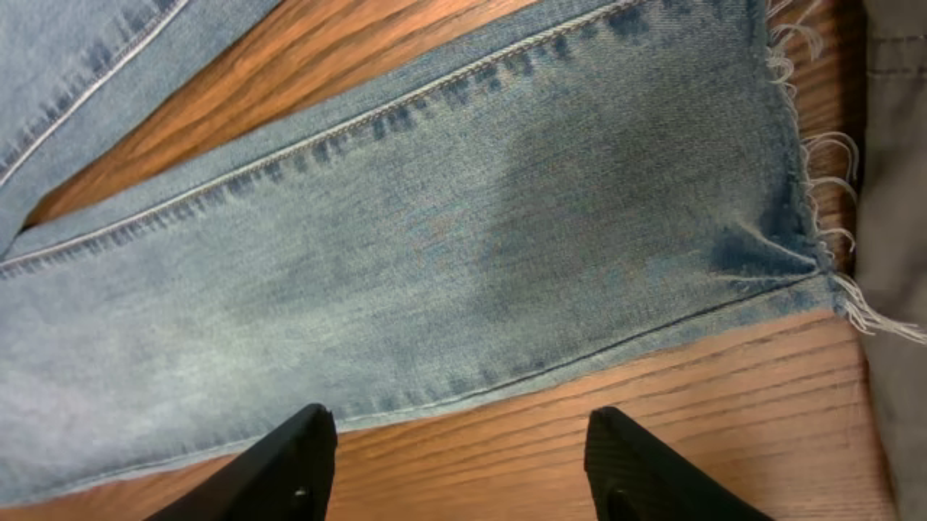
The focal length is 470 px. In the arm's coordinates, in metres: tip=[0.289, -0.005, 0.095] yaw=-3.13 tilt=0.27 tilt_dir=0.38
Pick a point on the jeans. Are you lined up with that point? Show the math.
Jeans: at (519, 217)
Where the gripper would land: (527, 218)
Offset right in the picture ≈ -0.003 m
Offset up in the picture ≈ 0.000 m
Picture right, in the arm's axes = (cos(yaw), sin(yaw)) = (cos(-3.13), sin(-3.13)) = (-1.000, -0.012)
Picture up, in the arm's axes = (-sin(yaw), cos(yaw)) = (0.012, -1.000)
Move = offset right · picture right + offset up · picture up = -0.003 · (-1.000, -0.012) + 0.000 · (0.012, -1.000) = (0.003, 0.000) m
Target = tip + move = (0.289, -0.005) + (0.003, 0.000) = (0.292, -0.005) m
Length of the move = √(0.003² + 0.000²) = 0.003 m
Lined up (within 0.02 m)? 0.003 < 0.02, so yes
